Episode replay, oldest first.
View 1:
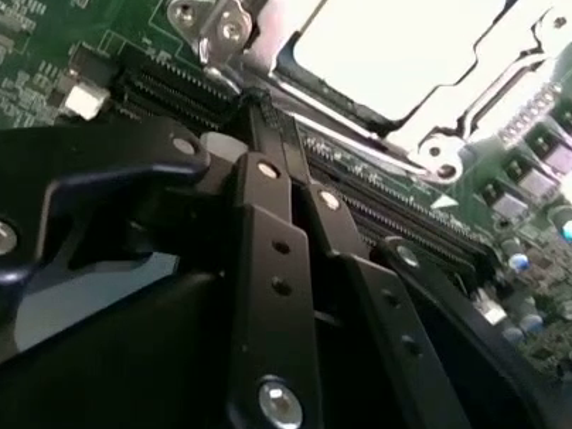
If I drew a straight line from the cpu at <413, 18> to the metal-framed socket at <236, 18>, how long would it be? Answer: about 4.5 centimetres
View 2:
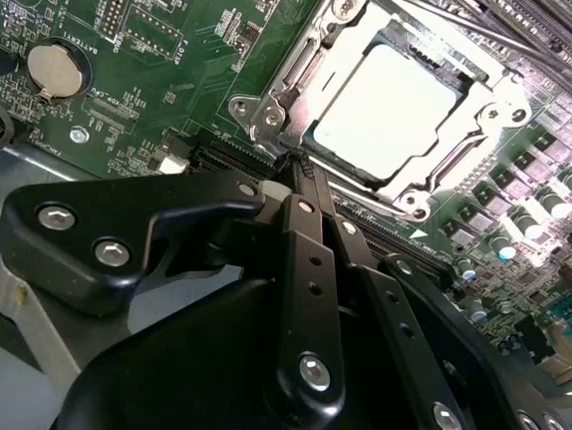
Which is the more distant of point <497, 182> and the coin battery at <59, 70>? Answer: point <497, 182>
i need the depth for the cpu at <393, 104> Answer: about 14.7 centimetres
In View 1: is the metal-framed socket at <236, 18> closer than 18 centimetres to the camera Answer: yes
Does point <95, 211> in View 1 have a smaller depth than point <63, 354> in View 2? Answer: no
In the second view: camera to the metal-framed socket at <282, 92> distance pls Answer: about 14.8 centimetres
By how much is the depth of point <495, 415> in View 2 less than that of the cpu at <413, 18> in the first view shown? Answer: 5.9 centimetres
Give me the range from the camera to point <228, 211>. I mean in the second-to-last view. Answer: about 10.6 centimetres
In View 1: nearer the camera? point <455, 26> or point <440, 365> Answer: point <440, 365>
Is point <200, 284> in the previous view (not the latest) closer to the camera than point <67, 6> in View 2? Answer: yes
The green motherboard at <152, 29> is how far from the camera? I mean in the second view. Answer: about 13.9 centimetres
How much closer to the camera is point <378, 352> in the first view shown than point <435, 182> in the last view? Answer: 8.3 centimetres
